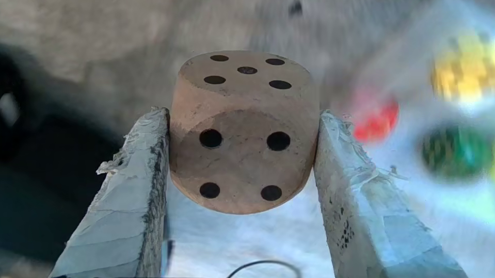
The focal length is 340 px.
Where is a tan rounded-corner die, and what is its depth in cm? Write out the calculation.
Position in the image: (243, 125)
Endpoints: (170, 126), (316, 139)
Span in the image = sqrt((316 - 170)^2 + (139 - 126)^2) = 147 px
True span ≈ 5.1 cm
Depth = focal length * true span / span in the image = 340 * 5.1 / 147 = 11.8 cm
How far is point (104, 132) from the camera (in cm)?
53.8
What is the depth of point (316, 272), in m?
0.83
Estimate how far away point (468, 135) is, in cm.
37.7
